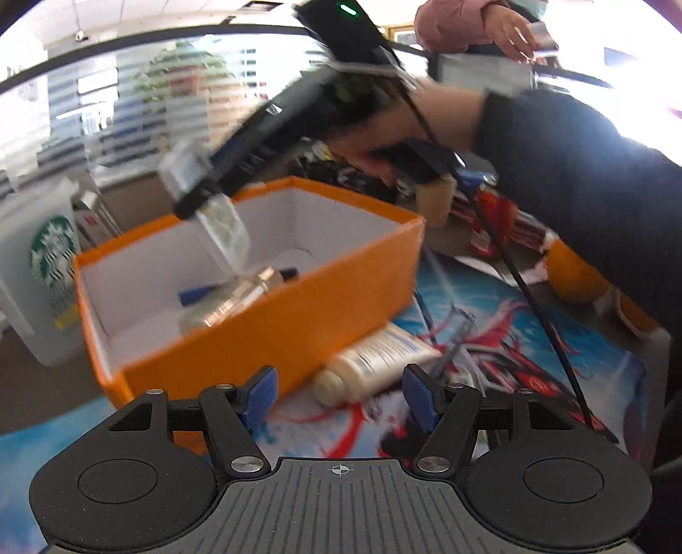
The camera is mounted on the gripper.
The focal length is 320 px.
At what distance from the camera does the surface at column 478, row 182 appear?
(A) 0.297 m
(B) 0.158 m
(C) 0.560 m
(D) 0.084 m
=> C
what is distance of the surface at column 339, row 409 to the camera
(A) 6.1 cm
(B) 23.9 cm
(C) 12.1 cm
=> B
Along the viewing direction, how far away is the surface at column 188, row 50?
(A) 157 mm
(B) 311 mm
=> B
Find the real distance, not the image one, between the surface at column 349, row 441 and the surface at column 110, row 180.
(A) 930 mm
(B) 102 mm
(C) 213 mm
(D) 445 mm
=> D
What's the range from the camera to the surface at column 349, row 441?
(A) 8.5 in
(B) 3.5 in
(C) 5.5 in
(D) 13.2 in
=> A
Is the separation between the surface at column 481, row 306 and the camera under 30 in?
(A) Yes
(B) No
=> A
